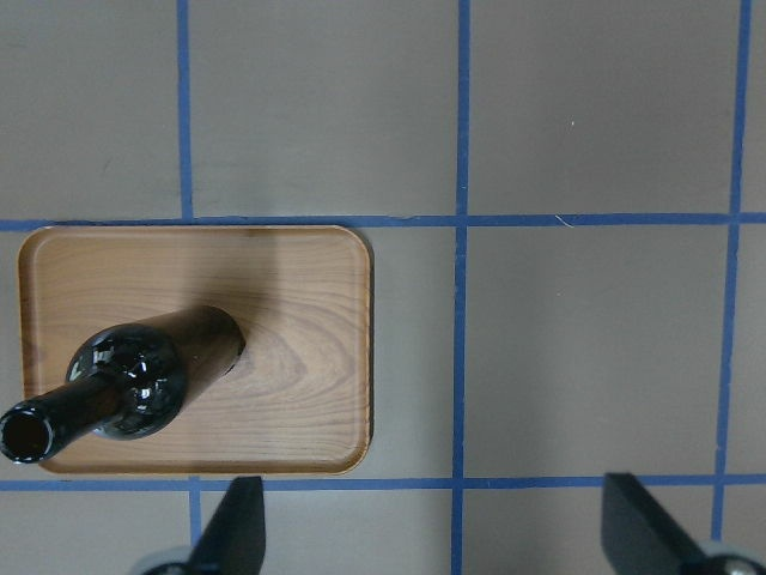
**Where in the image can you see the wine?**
(126, 380)

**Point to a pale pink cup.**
not in the image

